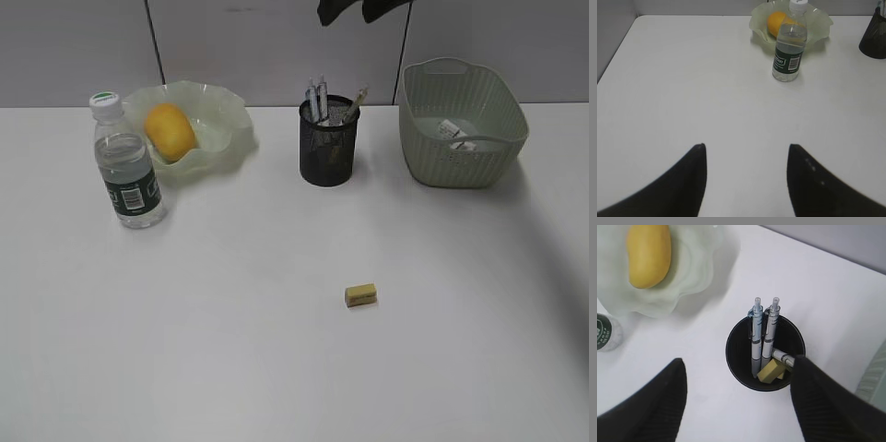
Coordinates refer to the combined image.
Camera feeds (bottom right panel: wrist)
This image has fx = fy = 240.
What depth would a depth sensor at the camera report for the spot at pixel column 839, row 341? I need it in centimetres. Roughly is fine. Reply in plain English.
The spot at pixel column 839, row 341 is at a depth of 31 cm.
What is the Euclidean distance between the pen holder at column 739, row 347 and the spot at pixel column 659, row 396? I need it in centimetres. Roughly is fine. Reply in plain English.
The actual distance between the pen holder at column 739, row 347 and the spot at pixel column 659, row 396 is close to 20 cm.
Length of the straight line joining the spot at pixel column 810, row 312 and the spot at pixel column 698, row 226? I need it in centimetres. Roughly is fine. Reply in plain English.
The direct distance between the spot at pixel column 810, row 312 and the spot at pixel column 698, row 226 works out to 22 cm.
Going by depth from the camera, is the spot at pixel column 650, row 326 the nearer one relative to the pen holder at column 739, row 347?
nope
